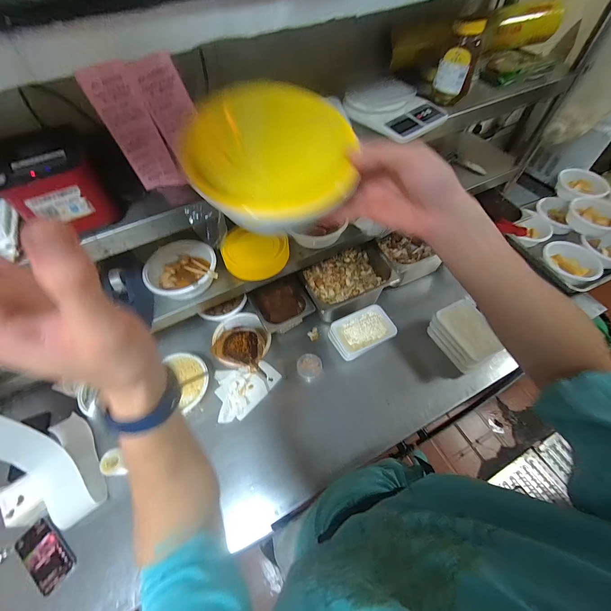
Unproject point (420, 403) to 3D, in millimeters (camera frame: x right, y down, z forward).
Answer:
(311, 263, 768)

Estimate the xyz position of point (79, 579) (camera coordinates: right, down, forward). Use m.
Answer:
(-0.488, 0.592, 0.616)

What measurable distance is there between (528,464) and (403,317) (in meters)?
1.142

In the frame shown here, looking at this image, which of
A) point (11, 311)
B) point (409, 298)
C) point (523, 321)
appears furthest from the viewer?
point (409, 298)

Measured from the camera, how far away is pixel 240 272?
731mm

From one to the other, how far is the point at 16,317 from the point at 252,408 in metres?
0.702

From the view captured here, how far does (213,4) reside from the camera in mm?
336

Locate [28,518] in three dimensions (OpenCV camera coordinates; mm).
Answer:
(-631, 483, 648)

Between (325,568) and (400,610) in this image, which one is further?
(325,568)

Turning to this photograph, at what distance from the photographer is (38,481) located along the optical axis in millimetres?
644

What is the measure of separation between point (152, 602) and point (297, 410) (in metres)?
0.556

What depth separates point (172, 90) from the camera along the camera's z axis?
37.0 cm

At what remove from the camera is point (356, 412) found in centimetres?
79.6

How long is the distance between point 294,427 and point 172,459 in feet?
1.889

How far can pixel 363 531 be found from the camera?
35.7cm

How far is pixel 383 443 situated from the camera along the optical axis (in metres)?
0.750

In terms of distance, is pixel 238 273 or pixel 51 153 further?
pixel 238 273

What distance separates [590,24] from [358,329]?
39.63 inches

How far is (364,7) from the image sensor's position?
415mm

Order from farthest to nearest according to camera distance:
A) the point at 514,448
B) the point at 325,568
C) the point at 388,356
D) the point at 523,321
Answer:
the point at 514,448
the point at 388,356
the point at 523,321
the point at 325,568

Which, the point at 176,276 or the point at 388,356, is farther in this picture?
the point at 388,356

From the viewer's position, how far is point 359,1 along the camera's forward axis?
406 millimetres

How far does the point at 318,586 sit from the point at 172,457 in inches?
7.02
